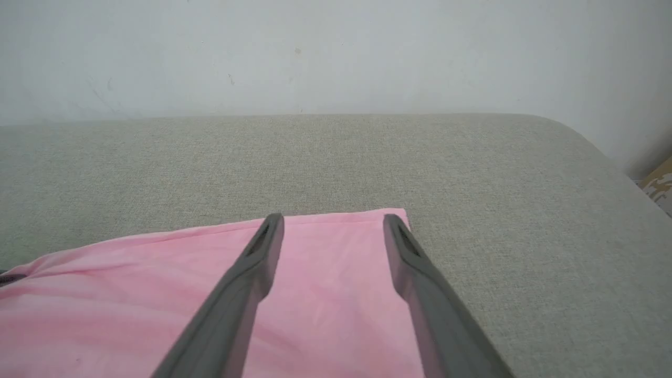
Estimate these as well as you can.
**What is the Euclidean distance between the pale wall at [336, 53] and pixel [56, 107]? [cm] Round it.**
56 centimeters

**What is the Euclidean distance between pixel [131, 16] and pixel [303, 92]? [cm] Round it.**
29 centimeters

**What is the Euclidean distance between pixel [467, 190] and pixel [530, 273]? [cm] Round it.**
9 centimeters

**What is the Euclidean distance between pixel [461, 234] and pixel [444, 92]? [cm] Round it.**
36 centimeters

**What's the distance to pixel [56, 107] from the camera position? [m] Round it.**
0.49 meters

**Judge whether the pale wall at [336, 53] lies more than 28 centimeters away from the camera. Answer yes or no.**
Yes

